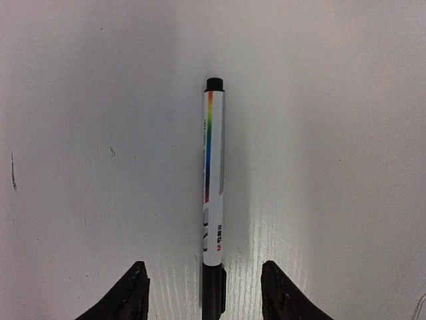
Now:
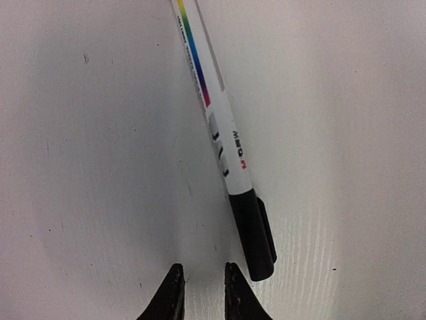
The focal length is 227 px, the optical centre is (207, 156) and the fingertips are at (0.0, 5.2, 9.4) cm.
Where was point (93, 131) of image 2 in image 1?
[122, 211]
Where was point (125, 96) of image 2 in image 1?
[146, 188]
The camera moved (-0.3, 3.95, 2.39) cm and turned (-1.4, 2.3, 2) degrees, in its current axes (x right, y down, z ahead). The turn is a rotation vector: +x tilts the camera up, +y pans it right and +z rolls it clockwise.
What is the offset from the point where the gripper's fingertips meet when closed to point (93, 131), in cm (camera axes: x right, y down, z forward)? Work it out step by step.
Match in image 1: (122, 211)
Lens distortion: too large to triangulate
Depth by eye ≈ 9.1 cm
Right of the camera ≈ -5.0 cm
Down from the camera ≈ -1.1 cm
From the fingertips = (right, down, depth) − fingertips = (-5.0, -1.1, 9.1) − (0.0, 5.2, 9.4) = (-5.0, -6.3, -0.3) cm
Between the fingers? no
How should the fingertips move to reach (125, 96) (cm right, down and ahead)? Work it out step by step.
Match in image 1: (146, 188)
Lens distortion: small
Without the rotation = (146, 188) rotated by (1.4, -2.3, -2) degrees = (137, 185)
Shift in y = 185 − 96 = 89 px
Pixels from centre = 185 − 156 = 29 px
Depth = (focal length × move down − pixels from centre × move ahead) / shift = (227 × 3.95 − 29 × 2.39) / 89 = (896.65 − 69.31) / 89 = 827.34 / 89 = 9.3 cm
Right of the camera ≈ -3.6 cm
Down from the camera ≈ -2.6 cm
From the fingertips = (right, down, depth) − fingertips = (-3.6, -2.6, 9.3) − (0.0, 5.2, 9.4) = (-3.6, -7.8, -0.1) cm
Between the fingers? no
